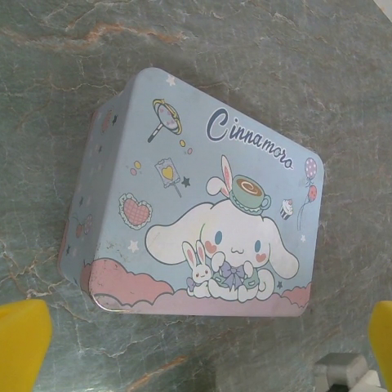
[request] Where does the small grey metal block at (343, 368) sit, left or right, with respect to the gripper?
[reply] The small grey metal block at (343, 368)? right.
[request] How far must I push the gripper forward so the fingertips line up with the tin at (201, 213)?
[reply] 3.8 in along the approach axis.
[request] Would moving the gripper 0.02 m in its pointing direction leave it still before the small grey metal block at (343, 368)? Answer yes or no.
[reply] yes
